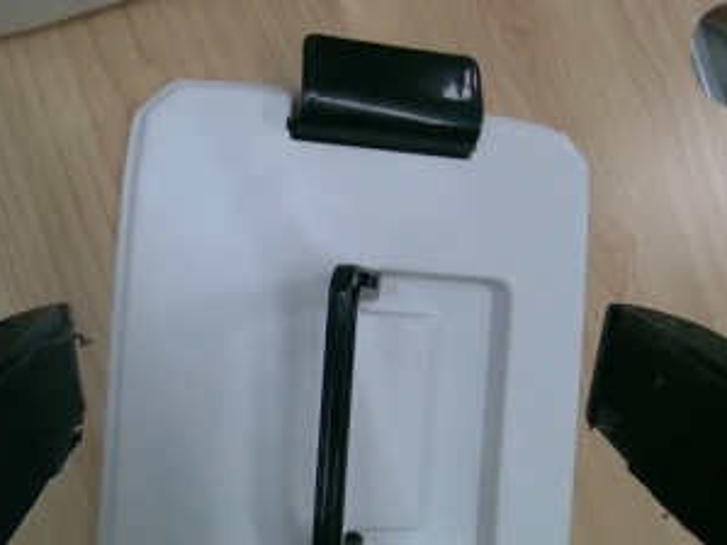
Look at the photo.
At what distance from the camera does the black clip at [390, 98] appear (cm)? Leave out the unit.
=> 18.4
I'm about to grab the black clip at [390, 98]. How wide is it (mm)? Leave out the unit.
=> 34
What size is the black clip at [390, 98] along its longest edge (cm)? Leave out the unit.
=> 6.7
